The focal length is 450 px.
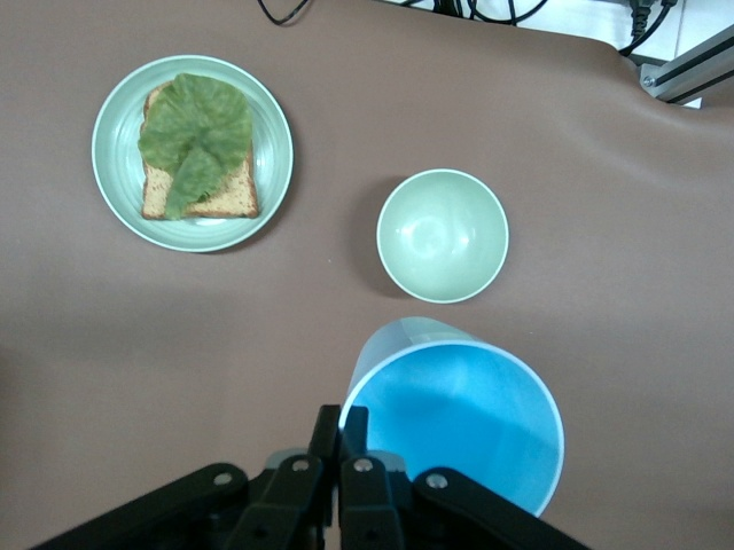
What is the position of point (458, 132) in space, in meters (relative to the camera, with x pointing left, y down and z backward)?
(-0.099, -0.166, -0.500)

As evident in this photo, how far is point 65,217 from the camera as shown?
462 millimetres

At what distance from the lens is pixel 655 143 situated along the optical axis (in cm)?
52.3

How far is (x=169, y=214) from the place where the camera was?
44.0 centimetres

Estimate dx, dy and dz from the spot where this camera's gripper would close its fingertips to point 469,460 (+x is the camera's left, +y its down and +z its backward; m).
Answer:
(-0.053, 0.016, -0.028)

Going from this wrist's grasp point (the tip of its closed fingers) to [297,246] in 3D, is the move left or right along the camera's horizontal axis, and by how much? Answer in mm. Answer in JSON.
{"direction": "left", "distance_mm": 69}

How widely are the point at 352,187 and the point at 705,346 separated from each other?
1.537 feet

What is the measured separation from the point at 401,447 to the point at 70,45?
52.2 centimetres

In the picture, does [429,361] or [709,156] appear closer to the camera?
[429,361]

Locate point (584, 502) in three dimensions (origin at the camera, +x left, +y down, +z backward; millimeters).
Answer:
(-256, 266, -527)

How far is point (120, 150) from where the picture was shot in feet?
1.49

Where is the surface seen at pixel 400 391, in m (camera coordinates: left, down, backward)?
(-0.015, 0.057, -0.226)

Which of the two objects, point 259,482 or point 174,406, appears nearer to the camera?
point 259,482

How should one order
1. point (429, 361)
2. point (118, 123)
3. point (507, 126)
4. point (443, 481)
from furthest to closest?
point (507, 126) > point (118, 123) > point (429, 361) > point (443, 481)

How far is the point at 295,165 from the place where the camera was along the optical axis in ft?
1.58

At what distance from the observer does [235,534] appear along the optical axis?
0.09 m

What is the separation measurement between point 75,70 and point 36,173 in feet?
0.38

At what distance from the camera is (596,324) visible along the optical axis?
0.52 m

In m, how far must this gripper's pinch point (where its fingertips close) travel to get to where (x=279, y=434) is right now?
0.35

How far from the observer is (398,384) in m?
0.23

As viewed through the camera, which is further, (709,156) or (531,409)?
(709,156)

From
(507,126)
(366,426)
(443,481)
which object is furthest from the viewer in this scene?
(507,126)

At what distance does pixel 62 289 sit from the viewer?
463mm

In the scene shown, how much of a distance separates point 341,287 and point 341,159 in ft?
0.46

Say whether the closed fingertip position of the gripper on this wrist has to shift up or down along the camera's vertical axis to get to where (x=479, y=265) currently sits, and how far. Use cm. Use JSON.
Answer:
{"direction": "up", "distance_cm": 7.8}

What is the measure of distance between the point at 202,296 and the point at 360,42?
0.33 metres

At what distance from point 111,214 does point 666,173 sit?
2.074ft
